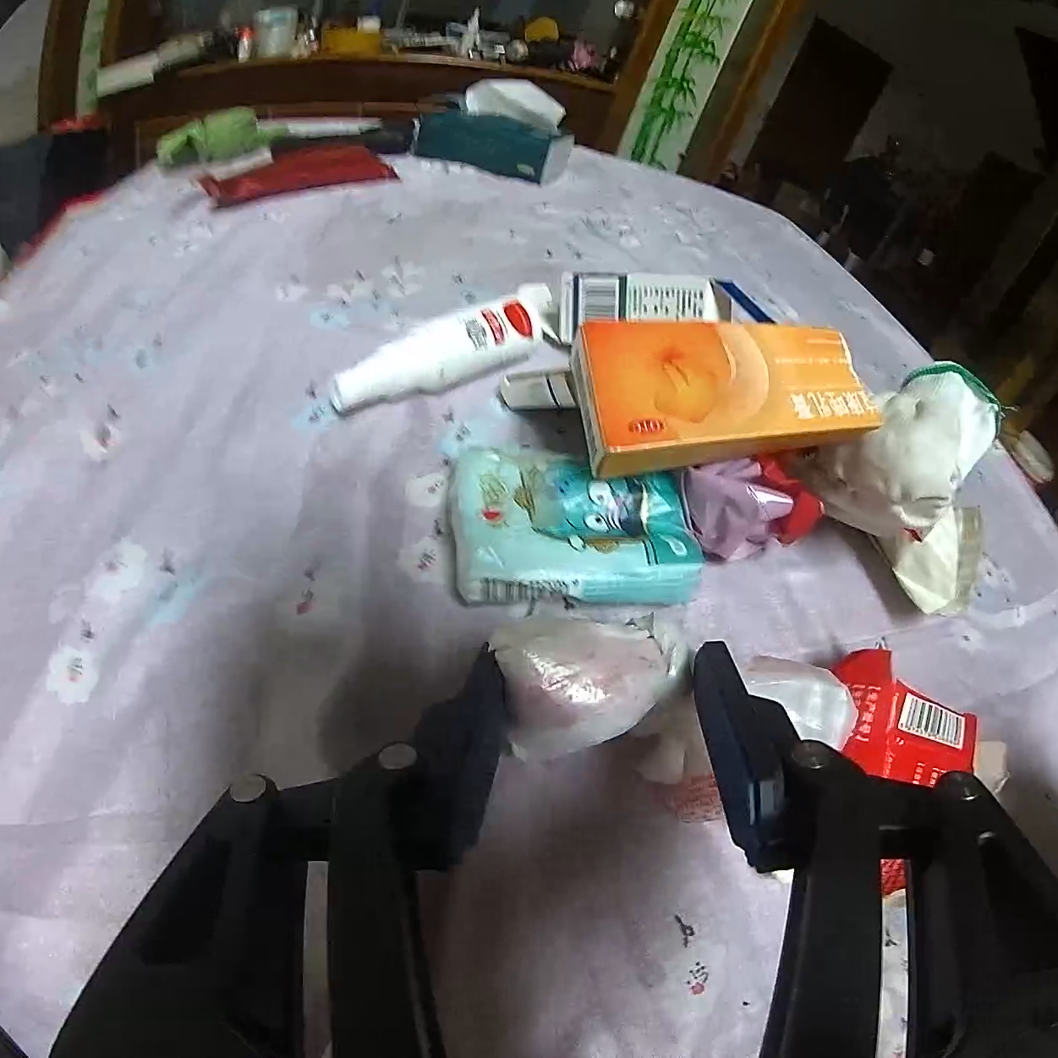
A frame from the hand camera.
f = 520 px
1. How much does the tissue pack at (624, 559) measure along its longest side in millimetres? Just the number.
74
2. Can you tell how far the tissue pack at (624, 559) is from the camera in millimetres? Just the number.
152
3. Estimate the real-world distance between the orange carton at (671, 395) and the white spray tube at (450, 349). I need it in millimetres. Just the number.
95
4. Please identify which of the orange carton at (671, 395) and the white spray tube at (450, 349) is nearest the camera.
orange carton
